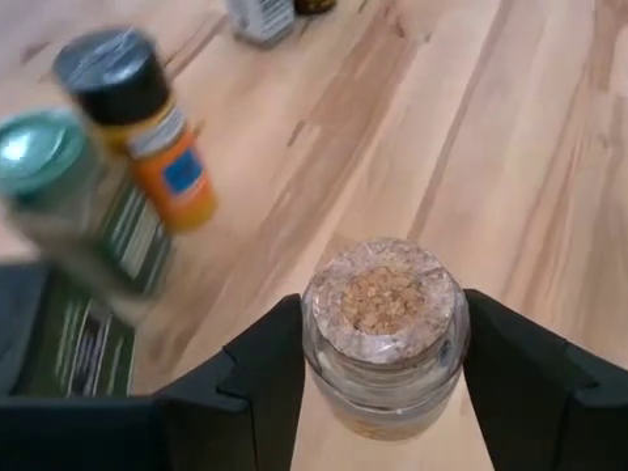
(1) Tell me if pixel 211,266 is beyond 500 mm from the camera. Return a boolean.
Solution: False
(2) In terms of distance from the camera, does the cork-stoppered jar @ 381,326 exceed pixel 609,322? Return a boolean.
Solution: False
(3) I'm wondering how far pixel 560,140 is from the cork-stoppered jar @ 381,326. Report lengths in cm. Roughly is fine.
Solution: Approx. 29 cm.
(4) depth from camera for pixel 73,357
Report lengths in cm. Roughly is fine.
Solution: Approx. 18 cm.
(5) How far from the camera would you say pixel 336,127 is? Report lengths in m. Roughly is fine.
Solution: Approx. 0.32 m.
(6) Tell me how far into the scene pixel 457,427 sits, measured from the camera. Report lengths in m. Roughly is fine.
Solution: Approx. 0.21 m.
